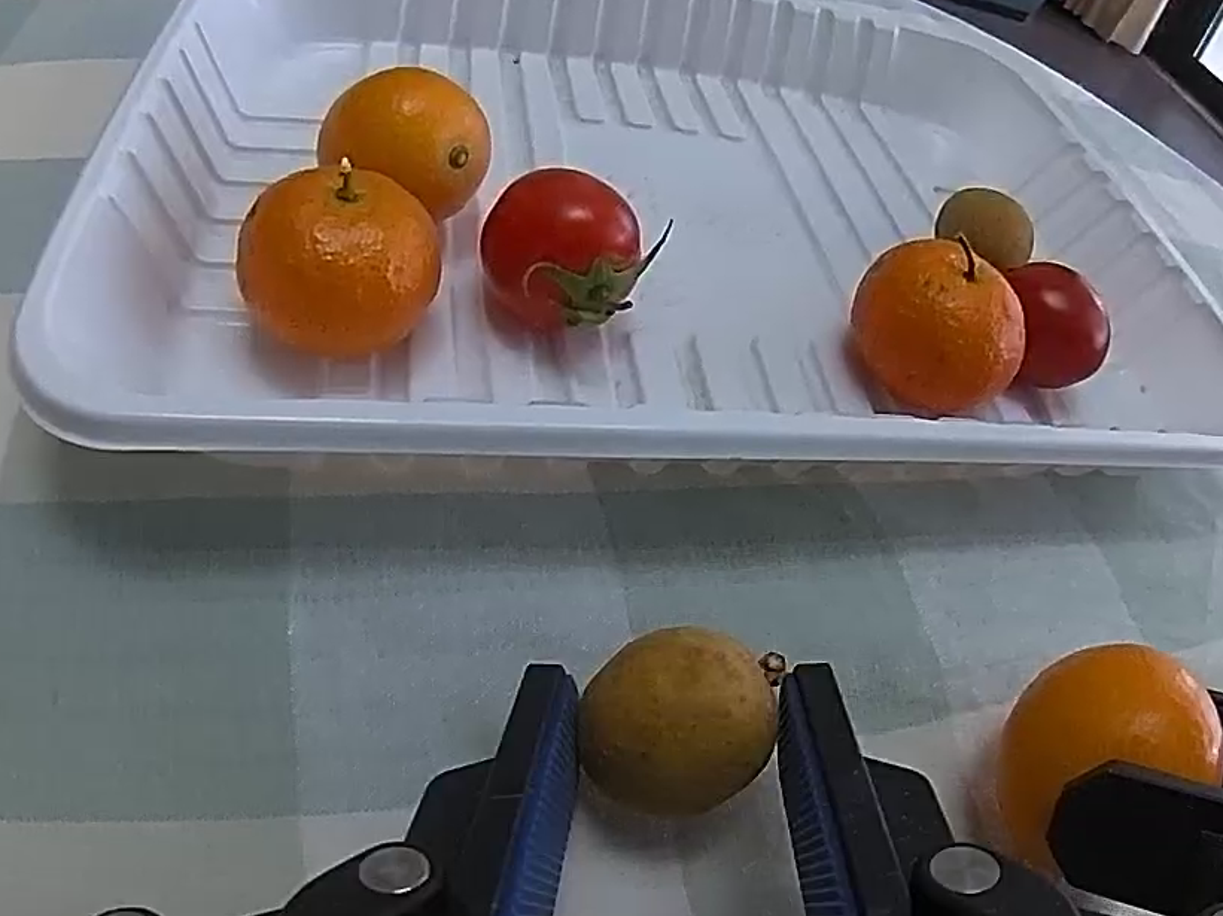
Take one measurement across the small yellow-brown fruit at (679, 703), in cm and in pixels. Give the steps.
Physical size ≈ 2.8 cm
Endpoints: (669, 818), (687, 626)
Apparent size = √((687 − 669)² + (818 − 626)²) = 193 px
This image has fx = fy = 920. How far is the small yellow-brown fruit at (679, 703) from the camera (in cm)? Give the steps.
Distance = focal length × physical size ÷ apparent size = 920 × 2.8 ÷ 193 = 13.3 cm
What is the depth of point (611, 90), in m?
0.290
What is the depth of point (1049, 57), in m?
2.138
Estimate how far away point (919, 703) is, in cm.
16.8
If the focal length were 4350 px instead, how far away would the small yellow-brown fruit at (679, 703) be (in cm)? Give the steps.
Distance = focal length × physical size ÷ apparent size = 4350 × 2.8 ÷ 193 = 63.1 cm
